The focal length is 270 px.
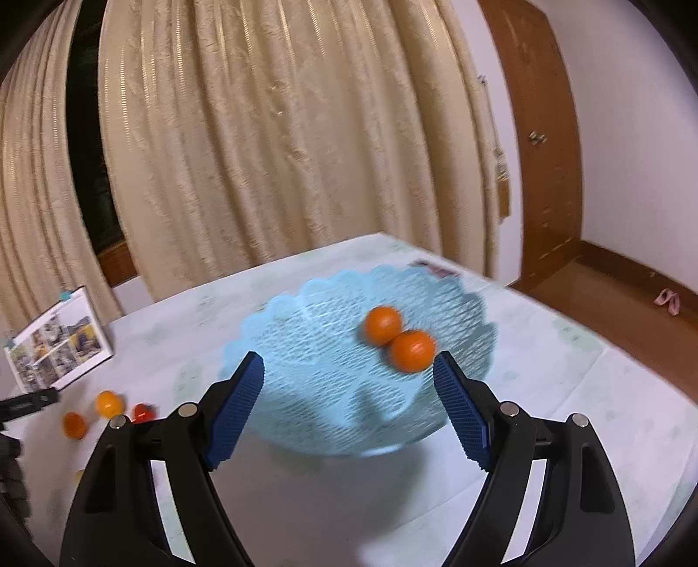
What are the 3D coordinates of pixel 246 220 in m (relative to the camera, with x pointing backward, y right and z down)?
(-0.612, -0.244, -0.160)

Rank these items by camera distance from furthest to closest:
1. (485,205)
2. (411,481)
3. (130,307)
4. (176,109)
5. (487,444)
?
(485,205) → (130,307) → (176,109) → (411,481) → (487,444)

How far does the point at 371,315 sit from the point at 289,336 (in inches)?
3.42

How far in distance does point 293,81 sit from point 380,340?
644 millimetres

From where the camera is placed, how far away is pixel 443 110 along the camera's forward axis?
678 mm

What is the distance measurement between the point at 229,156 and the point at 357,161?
37.4cm

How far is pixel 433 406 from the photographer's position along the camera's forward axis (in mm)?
166

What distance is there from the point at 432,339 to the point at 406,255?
26.1 centimetres

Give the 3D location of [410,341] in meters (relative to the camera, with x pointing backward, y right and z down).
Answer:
(-0.205, 0.051, 0.044)

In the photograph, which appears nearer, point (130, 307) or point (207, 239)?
point (207, 239)

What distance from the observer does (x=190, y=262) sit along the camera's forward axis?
647mm

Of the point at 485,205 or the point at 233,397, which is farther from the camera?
the point at 485,205

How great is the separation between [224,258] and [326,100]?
55.9cm

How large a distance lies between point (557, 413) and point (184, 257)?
810 millimetres

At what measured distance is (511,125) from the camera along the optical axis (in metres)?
0.952

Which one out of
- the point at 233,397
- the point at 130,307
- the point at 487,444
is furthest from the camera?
the point at 130,307

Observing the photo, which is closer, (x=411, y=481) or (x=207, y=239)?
(x=411, y=481)

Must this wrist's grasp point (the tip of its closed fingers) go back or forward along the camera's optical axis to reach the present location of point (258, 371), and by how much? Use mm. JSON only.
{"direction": "back", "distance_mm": 21}

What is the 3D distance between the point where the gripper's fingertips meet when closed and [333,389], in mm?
103

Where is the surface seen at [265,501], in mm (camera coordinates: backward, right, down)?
(-131, -54, 145)

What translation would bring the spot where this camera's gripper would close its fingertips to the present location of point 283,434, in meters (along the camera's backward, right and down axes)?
(-0.022, -0.041, 0.059)

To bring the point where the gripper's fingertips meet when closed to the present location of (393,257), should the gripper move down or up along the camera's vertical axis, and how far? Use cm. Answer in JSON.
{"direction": "up", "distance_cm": 8.4}

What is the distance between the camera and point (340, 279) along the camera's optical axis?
0.967 feet

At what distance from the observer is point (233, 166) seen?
544mm

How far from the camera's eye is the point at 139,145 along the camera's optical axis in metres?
0.484

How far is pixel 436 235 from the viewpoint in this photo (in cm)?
84.1

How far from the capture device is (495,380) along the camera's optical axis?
0.184 m
